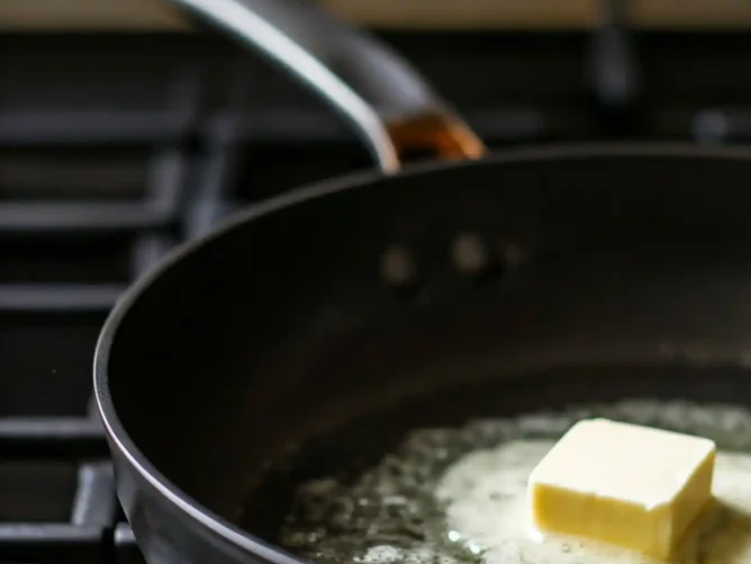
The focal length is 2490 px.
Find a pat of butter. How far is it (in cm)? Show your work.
Position in the image: (624, 484)
Edges: (530, 486), (709, 482)
Span in pixels = √((709 - 530)² + (486 - 482)²) = 179 px
Actual span ≈ 4.4 cm
Distance from the camera = focal length × actual span / span in pixels = 2490 × 4.4 / 179 = 61.2 cm
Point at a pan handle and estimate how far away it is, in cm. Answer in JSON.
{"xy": [306, 48], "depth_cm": 73.2}
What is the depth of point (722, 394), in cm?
71.9
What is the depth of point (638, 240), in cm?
75.7
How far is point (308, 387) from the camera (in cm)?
71.1
